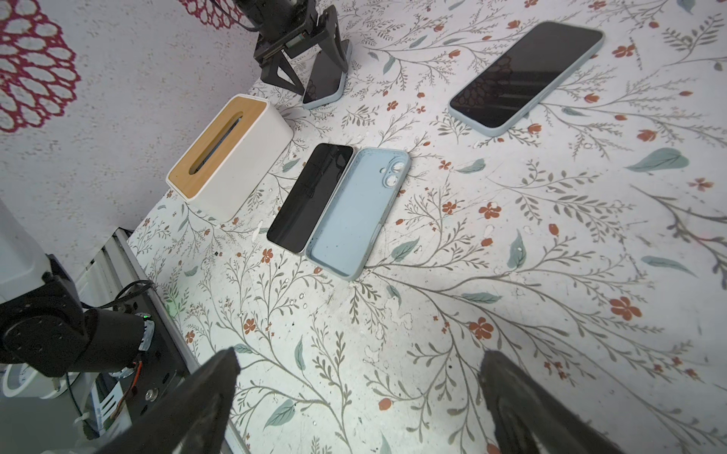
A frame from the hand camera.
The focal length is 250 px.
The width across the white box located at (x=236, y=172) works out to 0.17 metres.
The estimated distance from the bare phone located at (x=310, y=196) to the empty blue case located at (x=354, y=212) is 0.07 metres.
